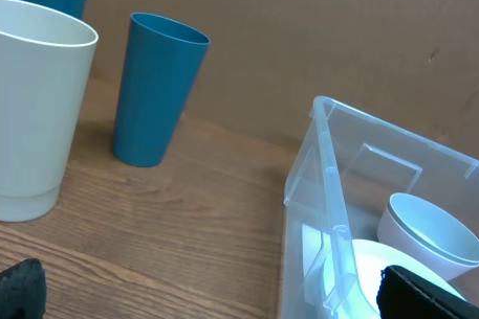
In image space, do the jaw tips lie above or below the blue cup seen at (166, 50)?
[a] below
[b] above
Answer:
a
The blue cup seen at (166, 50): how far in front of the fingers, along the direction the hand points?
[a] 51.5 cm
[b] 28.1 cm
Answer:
b
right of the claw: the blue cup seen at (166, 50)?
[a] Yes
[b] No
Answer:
b
